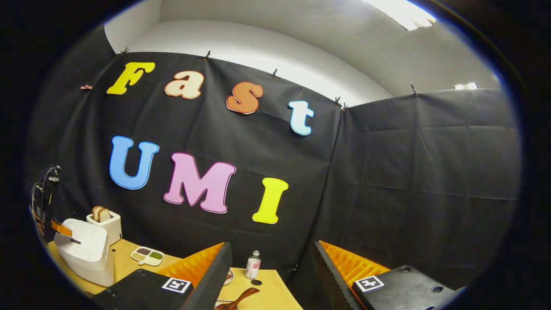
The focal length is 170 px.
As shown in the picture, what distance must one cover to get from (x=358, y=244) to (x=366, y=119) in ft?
2.805

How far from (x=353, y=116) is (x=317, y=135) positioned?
1.071ft

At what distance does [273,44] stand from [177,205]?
159.7 centimetres

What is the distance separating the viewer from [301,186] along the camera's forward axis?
3.262ft

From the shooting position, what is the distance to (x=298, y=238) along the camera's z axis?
943 mm

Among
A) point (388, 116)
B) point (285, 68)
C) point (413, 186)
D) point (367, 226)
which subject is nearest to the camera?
point (413, 186)

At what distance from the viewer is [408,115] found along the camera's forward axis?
70.1 cm

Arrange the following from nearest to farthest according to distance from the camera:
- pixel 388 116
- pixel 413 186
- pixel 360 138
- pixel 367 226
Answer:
pixel 413 186 → pixel 367 226 → pixel 388 116 → pixel 360 138

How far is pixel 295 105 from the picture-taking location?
105.1cm

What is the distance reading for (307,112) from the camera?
1081 mm

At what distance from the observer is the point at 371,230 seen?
0.655m

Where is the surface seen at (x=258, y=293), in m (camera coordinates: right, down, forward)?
(-0.068, 0.653, 0.470)

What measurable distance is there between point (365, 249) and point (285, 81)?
126.3 centimetres

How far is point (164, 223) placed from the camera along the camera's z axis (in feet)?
2.324

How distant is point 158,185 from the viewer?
2.406 feet

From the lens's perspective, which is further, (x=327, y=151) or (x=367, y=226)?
(x=327, y=151)

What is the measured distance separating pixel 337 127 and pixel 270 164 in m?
0.619

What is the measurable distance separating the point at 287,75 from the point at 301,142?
60.0cm

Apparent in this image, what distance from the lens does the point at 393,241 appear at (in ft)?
1.713

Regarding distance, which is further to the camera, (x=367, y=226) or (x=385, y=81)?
(x=385, y=81)

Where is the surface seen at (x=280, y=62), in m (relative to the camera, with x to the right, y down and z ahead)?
(0.049, -0.856, 1.173)

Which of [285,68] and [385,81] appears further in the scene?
[385,81]

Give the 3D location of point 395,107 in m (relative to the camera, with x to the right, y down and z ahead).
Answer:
(0.729, -0.346, 0.792)
